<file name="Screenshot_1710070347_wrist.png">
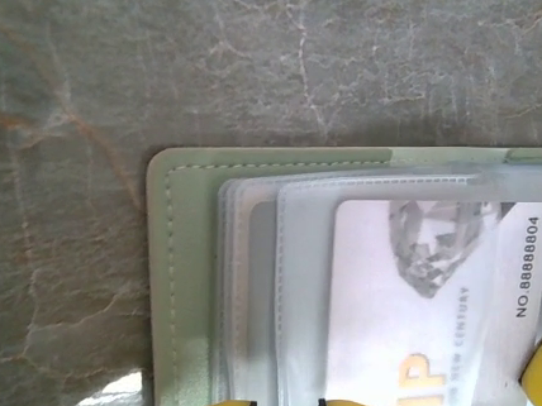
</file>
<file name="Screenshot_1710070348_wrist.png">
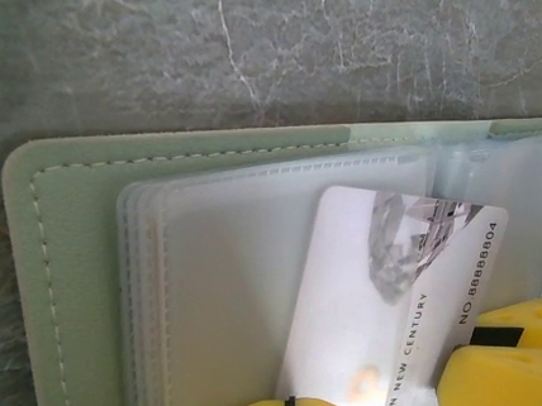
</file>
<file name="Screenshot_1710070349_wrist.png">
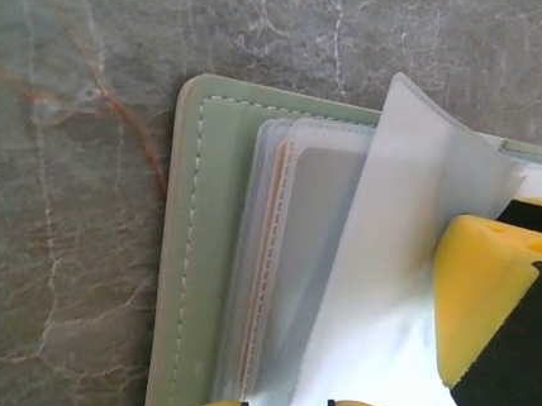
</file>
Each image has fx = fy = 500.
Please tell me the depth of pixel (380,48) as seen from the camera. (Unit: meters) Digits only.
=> 0.107
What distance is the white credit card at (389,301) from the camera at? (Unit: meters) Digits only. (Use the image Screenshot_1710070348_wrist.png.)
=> 0.098
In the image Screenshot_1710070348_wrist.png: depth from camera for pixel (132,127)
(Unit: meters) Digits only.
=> 0.074
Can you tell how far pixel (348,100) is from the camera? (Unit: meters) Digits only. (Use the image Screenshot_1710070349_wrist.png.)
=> 0.105
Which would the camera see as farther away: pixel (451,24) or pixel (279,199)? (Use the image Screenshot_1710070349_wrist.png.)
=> pixel (451,24)
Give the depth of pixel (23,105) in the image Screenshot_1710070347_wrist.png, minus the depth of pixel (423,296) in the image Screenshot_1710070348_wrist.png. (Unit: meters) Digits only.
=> -0.024
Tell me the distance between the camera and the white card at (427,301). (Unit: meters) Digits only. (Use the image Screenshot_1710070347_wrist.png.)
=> 0.118
